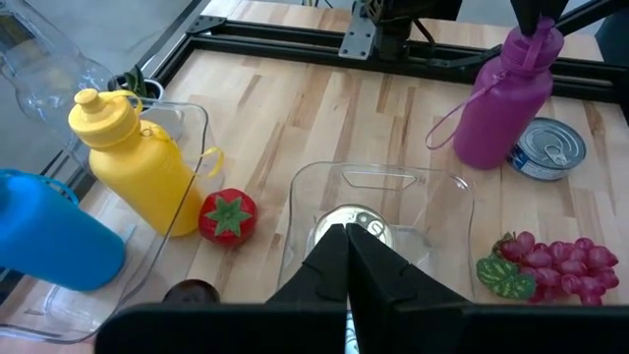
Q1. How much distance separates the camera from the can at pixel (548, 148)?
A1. That's 40.7 cm.

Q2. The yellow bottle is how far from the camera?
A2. The yellow bottle sits about 28.3 cm away.

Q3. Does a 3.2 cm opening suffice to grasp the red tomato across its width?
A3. no

